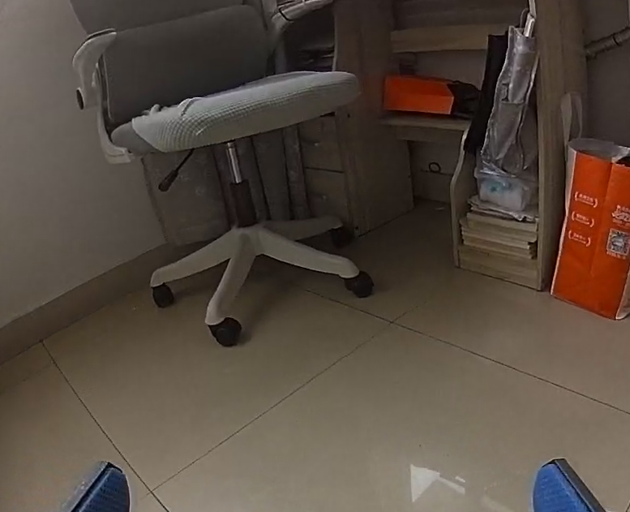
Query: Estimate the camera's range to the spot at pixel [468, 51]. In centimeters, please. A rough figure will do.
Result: 127 centimeters
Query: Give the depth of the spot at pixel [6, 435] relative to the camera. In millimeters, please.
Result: 878 millimeters
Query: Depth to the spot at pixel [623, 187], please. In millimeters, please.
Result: 803 millimeters
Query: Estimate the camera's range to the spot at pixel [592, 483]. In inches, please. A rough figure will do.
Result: 22 inches
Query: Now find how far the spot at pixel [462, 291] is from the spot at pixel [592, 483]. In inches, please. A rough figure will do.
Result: 23 inches
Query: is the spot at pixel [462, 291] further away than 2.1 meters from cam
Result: nope
